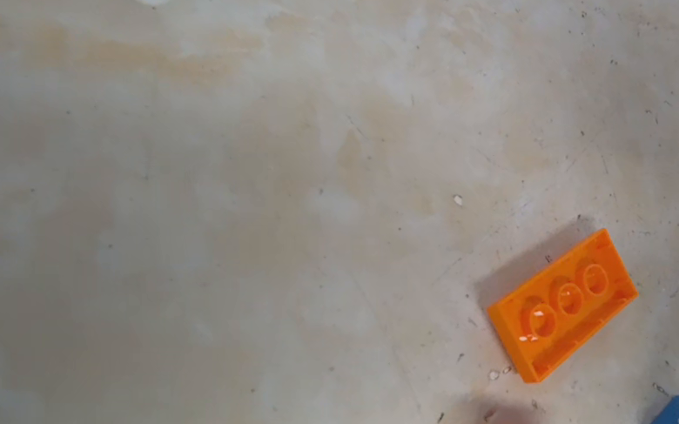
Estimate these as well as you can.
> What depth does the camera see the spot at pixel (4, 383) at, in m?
Maybe 0.18m.
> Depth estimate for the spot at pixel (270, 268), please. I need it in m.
About 0.20m.
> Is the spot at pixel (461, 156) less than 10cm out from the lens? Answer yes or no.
No
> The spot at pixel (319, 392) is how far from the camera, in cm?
The spot at pixel (319, 392) sits about 19cm away.
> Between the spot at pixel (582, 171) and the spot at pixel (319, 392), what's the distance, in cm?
About 14cm apart.
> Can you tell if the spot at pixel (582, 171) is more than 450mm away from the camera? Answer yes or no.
No
